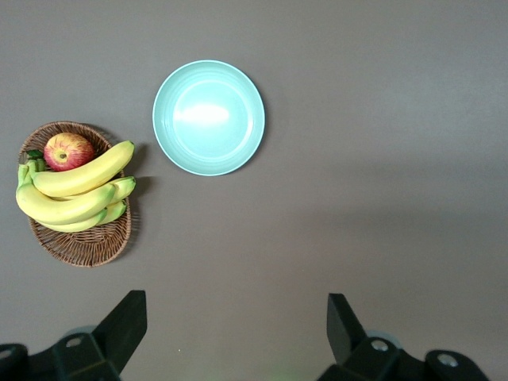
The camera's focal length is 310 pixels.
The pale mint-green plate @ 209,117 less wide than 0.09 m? No
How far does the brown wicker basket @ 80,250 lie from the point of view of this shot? About 0.611 m
